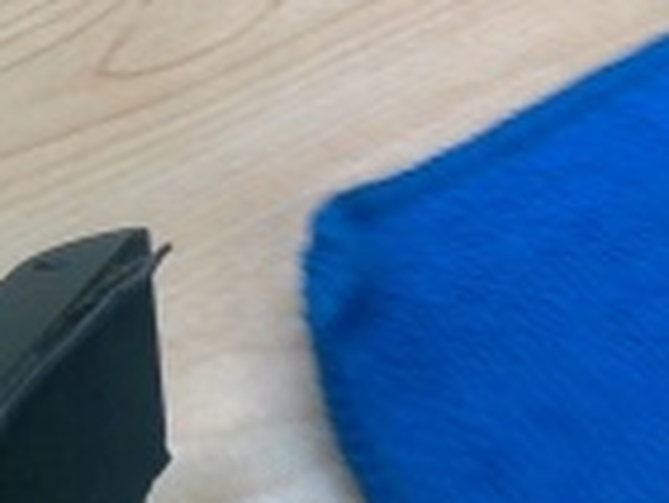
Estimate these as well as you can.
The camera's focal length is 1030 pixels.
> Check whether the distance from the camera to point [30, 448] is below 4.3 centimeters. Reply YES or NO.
NO.
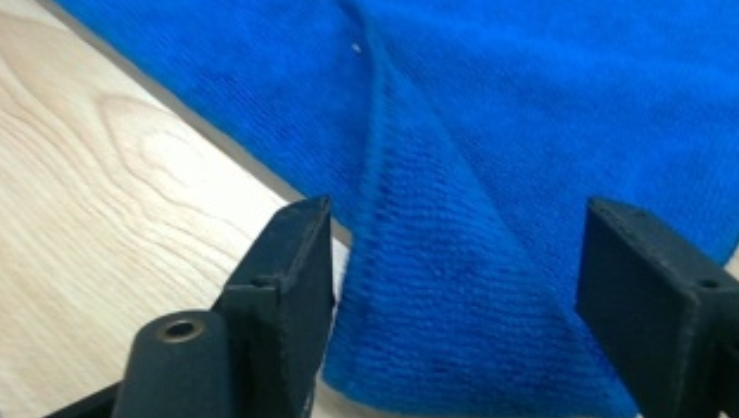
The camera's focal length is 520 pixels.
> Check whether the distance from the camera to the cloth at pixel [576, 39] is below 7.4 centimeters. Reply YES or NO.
NO.
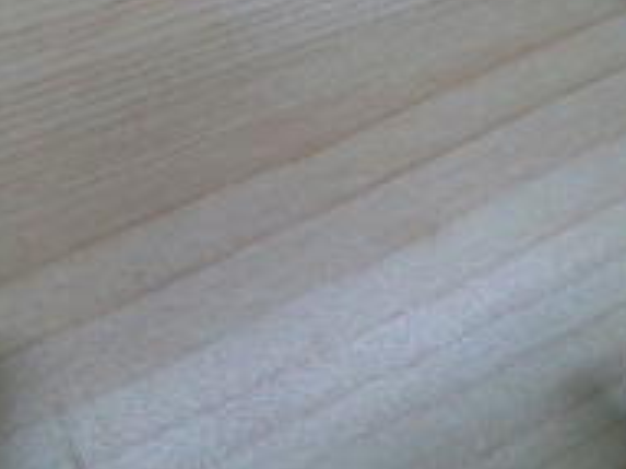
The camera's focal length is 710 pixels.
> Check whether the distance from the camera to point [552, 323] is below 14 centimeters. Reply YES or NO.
YES.
